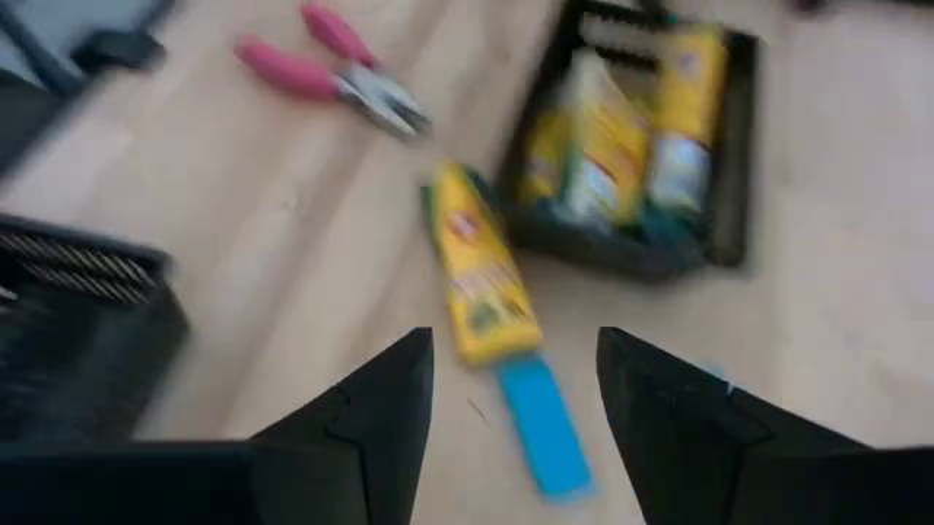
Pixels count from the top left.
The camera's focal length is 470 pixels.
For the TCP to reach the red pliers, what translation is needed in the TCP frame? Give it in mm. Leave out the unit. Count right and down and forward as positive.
[-76, -57, +200]
